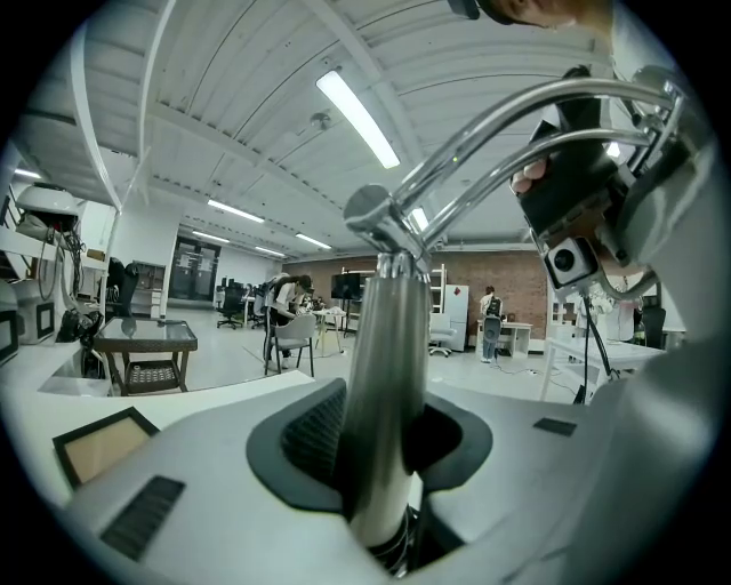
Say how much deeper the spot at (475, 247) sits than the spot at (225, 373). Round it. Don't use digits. Two hundred twenty-seven centimetres.
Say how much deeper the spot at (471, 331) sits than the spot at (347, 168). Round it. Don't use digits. One hundred fifty-nine centimetres.
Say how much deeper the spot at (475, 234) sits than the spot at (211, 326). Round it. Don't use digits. Fifty-four centimetres.
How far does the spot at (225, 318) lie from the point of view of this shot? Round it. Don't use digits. Four hundred eleven centimetres.
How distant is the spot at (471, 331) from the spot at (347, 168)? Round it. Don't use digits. Four hundred thirty-nine centimetres.
